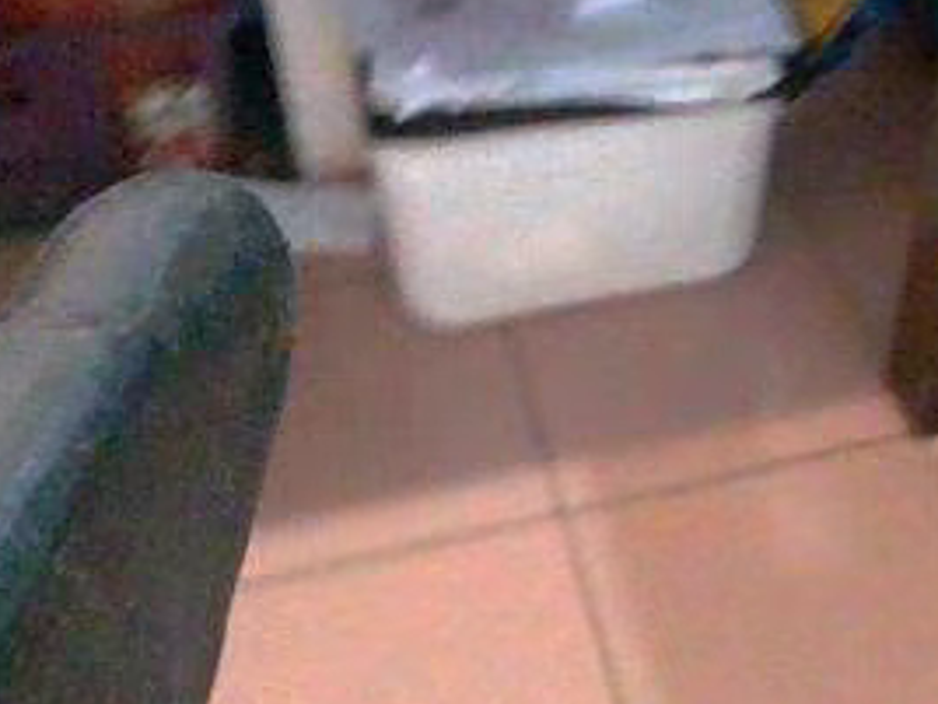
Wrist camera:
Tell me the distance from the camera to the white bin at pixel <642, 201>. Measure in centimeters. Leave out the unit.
106.1
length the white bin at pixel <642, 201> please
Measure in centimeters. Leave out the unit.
27.7
